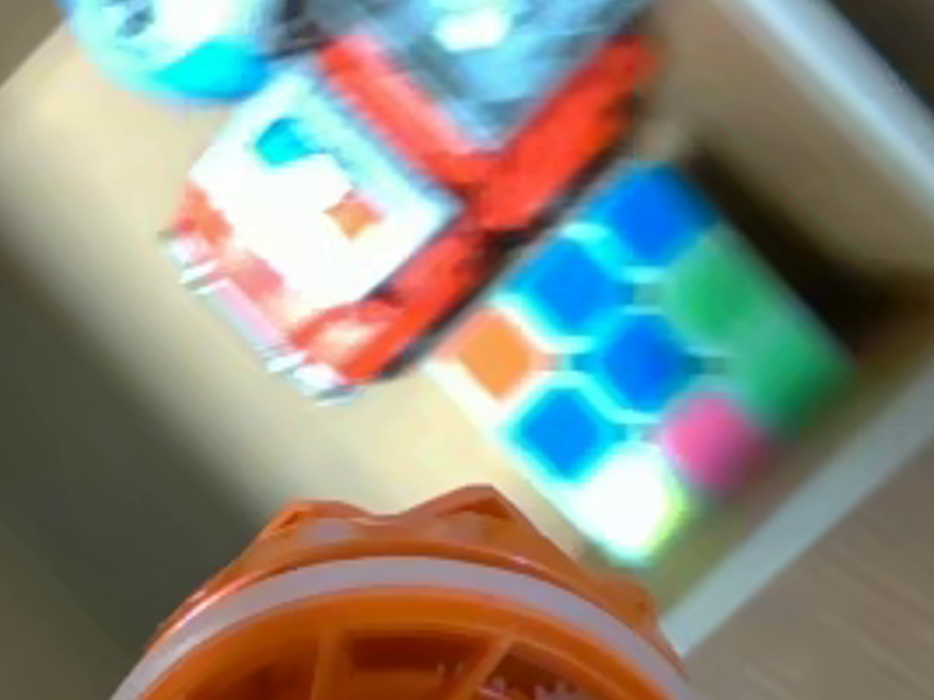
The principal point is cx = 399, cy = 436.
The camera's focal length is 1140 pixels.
Give the position of the red toy vehicle in the camera frame (x right, y down, z forward), in cm.
(0.3, -5.2, 20.3)
